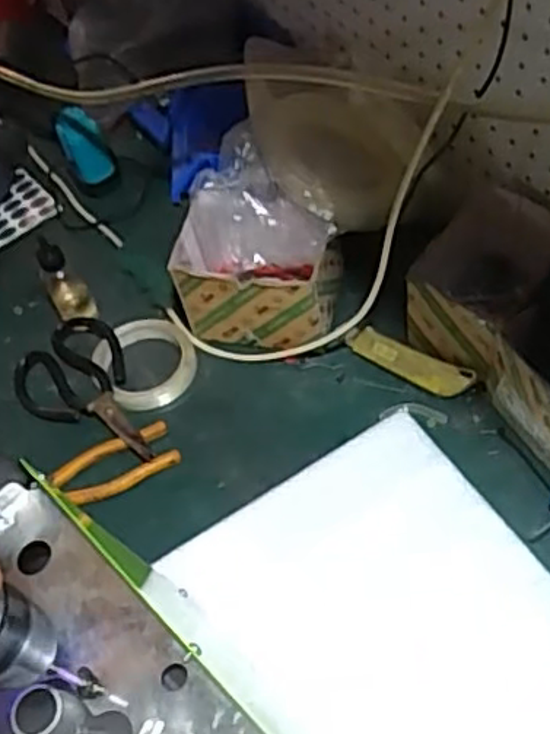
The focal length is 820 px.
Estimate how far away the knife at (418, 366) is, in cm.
77.4
